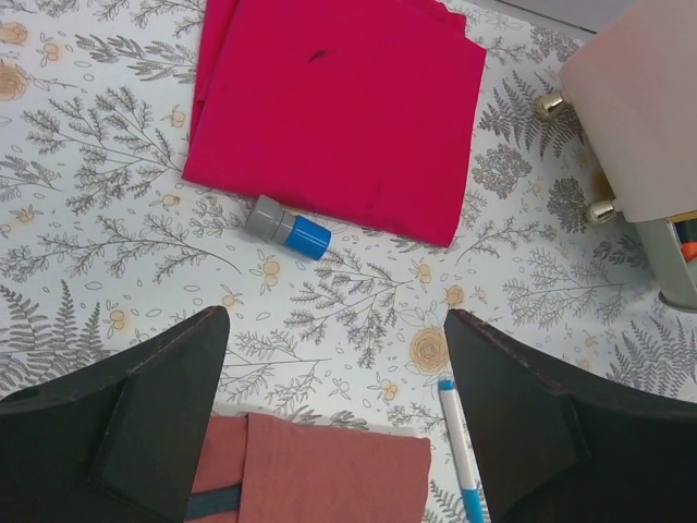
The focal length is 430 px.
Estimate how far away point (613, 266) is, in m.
0.463
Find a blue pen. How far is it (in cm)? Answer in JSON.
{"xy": [449, 394], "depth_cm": 37.6}
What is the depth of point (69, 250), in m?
0.301
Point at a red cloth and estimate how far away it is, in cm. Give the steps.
Position in the image: (334, 108)
Opposite edges: (197, 85), (472, 128)
Size in pixels = sqrt((472 - 197)^2 + (128 - 85)^2) = 278 px
Real size: about 25.2 cm
Distance = focal length * real size / size in pixels = 430 * 25.2 / 278 = 39.0 cm
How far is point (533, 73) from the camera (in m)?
0.467
